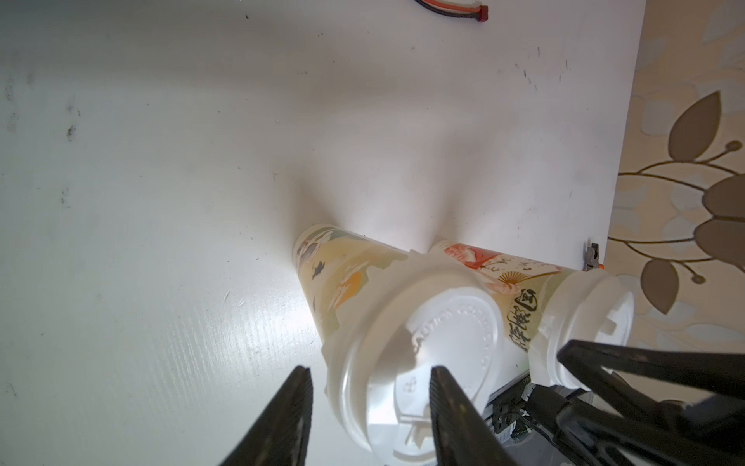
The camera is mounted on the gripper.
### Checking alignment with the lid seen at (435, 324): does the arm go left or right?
right

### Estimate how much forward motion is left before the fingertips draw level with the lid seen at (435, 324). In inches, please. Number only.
0.8

